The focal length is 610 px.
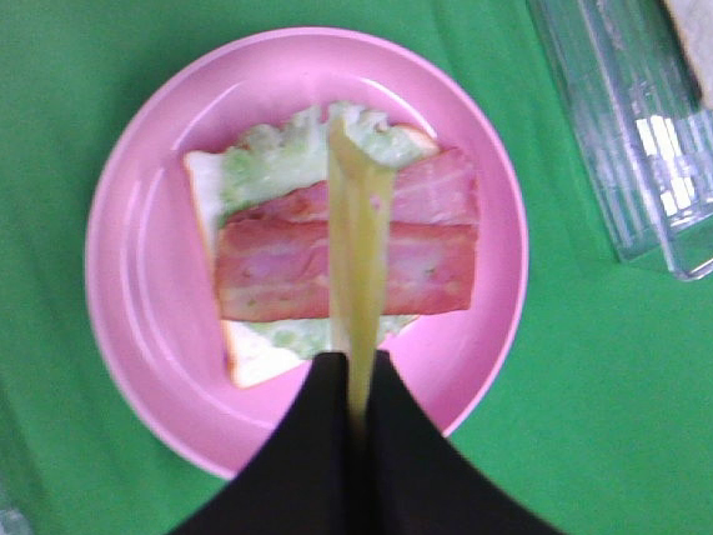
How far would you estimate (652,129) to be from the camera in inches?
15.02

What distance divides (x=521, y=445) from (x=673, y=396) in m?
0.12

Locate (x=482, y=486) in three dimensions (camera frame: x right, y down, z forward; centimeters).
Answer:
(1.5, 2.6, 7.5)

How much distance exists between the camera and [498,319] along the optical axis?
0.32m

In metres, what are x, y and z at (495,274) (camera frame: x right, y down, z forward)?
(0.072, 0.003, 0.324)

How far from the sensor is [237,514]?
6.9cm

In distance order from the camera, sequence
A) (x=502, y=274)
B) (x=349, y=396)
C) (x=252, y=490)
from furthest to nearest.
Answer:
(x=502, y=274) > (x=349, y=396) > (x=252, y=490)

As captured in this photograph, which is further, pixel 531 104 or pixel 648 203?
pixel 531 104

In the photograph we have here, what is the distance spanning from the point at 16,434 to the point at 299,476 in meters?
0.24

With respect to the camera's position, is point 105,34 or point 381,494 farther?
point 105,34

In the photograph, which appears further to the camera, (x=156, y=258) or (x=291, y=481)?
(x=156, y=258)

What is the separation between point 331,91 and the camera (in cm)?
29.8

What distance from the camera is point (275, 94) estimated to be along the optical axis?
29.0 cm

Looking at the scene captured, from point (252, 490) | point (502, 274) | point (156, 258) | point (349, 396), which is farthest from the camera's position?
point (502, 274)

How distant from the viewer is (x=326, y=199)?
0.28m

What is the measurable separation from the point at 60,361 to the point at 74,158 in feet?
0.29

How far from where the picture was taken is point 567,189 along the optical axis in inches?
14.27

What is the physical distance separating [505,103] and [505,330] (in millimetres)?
128

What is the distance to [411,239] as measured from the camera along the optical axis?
0.29m

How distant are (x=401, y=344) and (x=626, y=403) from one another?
0.16 m

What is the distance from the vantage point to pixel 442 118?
1.016 feet

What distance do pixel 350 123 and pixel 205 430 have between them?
0.15 metres

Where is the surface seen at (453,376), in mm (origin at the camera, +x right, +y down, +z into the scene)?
(49, 55, 318)
